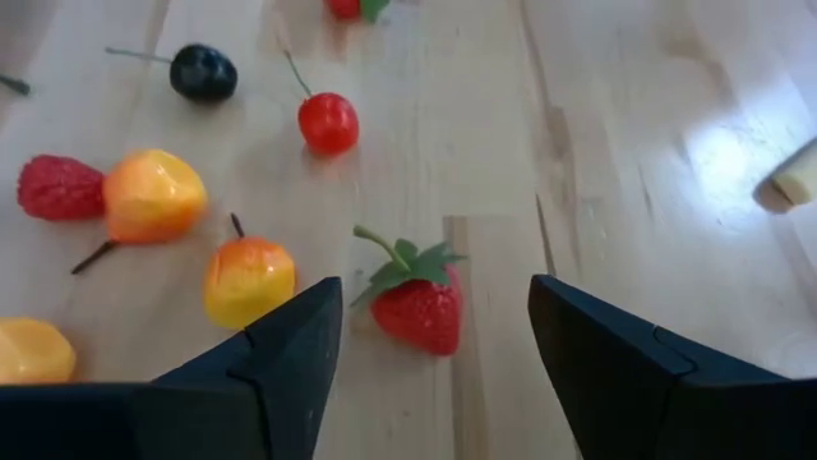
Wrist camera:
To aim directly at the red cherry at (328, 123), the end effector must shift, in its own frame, up.
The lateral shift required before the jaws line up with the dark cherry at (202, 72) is 9.3 cm left.
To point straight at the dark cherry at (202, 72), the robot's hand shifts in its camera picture up.
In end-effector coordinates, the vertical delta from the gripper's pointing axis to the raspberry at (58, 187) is 2.0 cm up.
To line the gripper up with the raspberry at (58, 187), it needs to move 12.8 cm left.
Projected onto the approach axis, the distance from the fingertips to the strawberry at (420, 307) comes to 1.8 cm.
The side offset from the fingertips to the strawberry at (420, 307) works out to 0.6 cm left.
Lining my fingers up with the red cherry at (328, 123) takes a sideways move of 4.1 cm left.
